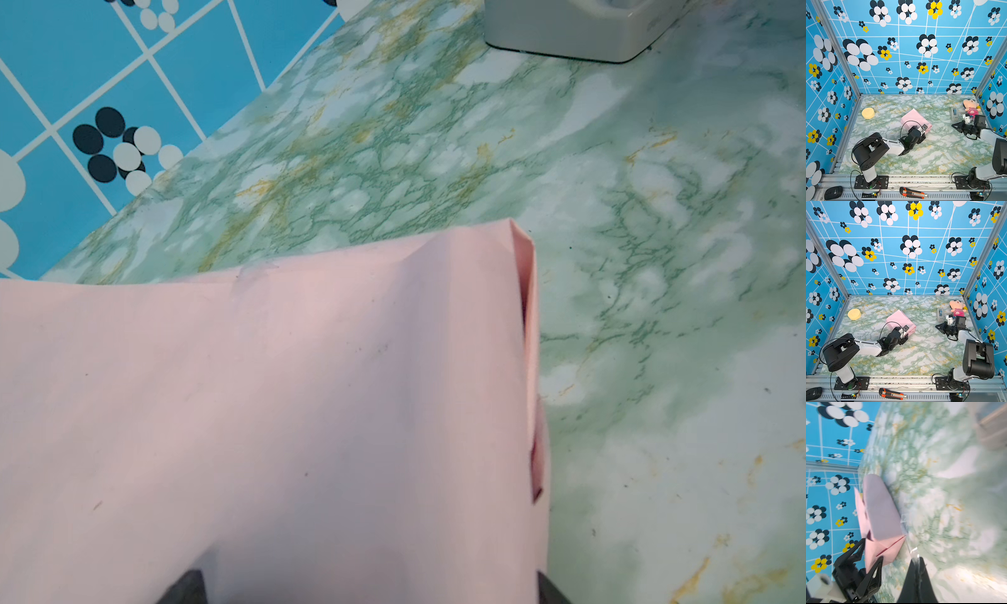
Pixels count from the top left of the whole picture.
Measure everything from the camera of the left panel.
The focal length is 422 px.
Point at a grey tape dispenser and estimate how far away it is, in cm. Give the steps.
Location: (573, 26)
Edges: (484, 31), (665, 31)
Size in pixels = 665 − 484 = 181 px
True size ≈ 11.5 cm
Distance from the camera = focal length × true size ÷ size in pixels = 422 × 11.5 ÷ 181 = 26.8 cm
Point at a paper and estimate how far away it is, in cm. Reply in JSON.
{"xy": [255, 392], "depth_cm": 12.2}
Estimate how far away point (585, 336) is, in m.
0.175
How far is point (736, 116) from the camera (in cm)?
20.4
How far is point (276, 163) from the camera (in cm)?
34.1
